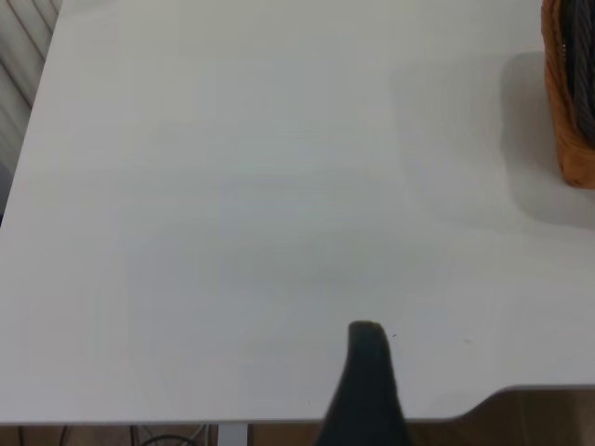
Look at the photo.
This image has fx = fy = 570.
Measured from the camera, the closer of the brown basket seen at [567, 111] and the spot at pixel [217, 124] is the brown basket seen at [567, 111].
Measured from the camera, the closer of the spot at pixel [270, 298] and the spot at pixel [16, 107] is the spot at pixel [270, 298].
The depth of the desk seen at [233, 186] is 0.565 metres.
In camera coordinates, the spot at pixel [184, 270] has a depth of 0.526 metres.
